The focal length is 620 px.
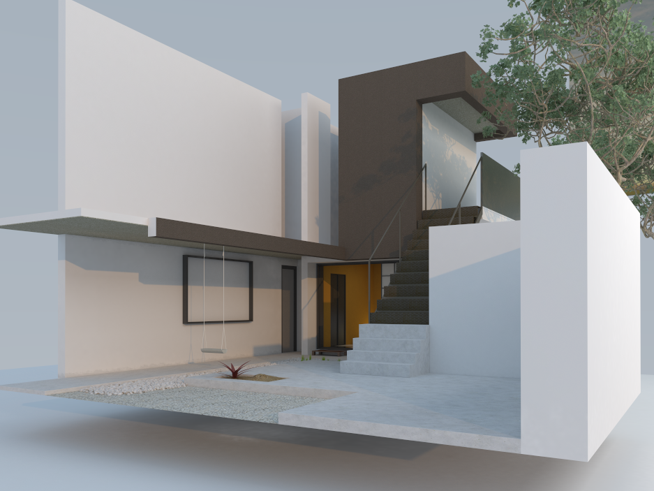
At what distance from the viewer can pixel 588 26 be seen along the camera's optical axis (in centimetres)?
866

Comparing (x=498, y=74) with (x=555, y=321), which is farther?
(x=498, y=74)

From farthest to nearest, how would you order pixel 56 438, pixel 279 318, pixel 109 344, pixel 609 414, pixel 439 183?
pixel 279 318, pixel 439 183, pixel 109 344, pixel 56 438, pixel 609 414

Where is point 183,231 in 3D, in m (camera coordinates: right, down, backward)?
(-2.05, -0.20, -8.89)

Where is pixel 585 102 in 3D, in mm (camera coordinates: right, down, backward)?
(4264, -2351, -10384)

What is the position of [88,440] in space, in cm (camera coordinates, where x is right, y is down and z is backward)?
(-318, 258, -803)

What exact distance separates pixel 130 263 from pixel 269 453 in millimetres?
4719

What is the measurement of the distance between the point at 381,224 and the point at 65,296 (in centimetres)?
601

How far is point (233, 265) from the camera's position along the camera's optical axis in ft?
41.7

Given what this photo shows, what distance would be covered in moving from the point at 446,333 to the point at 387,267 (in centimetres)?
398

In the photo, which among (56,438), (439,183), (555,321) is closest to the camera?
(555,321)

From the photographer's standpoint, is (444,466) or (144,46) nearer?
(444,466)

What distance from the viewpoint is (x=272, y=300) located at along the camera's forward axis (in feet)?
45.3

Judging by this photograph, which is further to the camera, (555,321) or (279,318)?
(279,318)

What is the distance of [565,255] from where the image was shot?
4610 mm

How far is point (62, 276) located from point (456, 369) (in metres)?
6.15

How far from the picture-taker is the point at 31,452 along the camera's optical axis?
7379 mm

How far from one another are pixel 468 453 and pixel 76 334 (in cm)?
614

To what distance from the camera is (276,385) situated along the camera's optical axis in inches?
311

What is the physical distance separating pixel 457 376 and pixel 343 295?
20.5 ft

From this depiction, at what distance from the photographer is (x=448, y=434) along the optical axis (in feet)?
16.3

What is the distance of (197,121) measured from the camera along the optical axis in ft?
39.8

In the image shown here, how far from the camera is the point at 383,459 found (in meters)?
6.98
